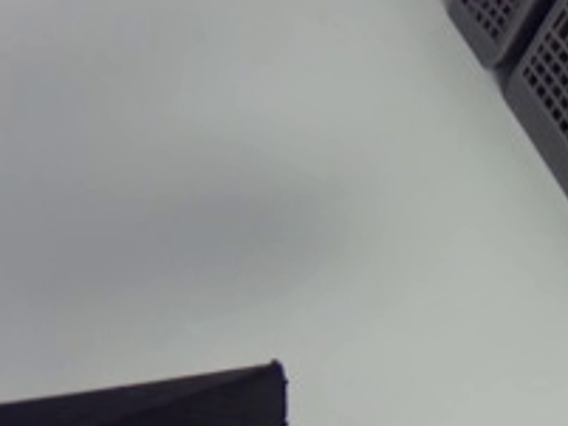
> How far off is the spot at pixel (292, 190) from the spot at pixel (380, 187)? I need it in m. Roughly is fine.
about 0.04 m
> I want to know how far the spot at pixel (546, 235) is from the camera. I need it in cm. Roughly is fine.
about 27 cm
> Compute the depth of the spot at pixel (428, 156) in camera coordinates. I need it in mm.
about 289 mm
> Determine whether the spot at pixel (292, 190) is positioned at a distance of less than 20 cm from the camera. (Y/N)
N
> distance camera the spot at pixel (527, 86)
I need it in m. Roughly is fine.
about 0.29 m
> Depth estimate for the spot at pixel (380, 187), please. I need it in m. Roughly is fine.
about 0.28 m
